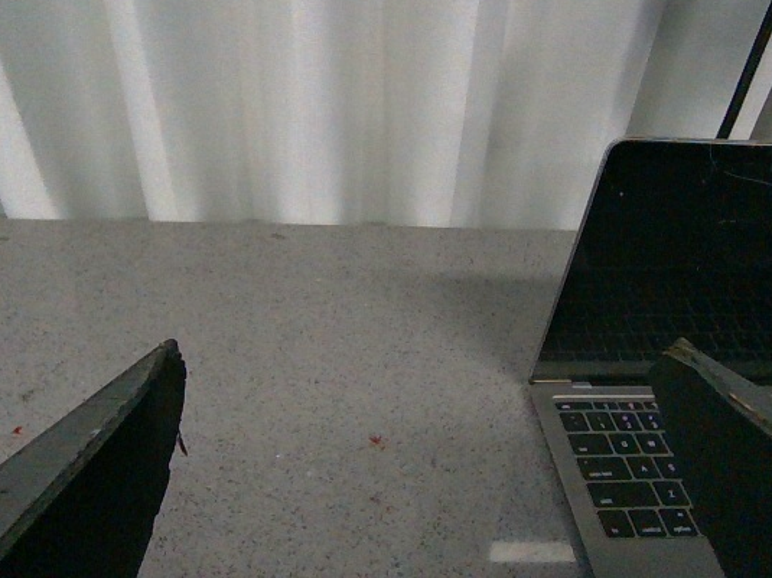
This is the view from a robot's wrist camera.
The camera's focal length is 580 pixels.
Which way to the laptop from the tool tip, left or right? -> right
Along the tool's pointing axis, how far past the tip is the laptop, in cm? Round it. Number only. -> 23
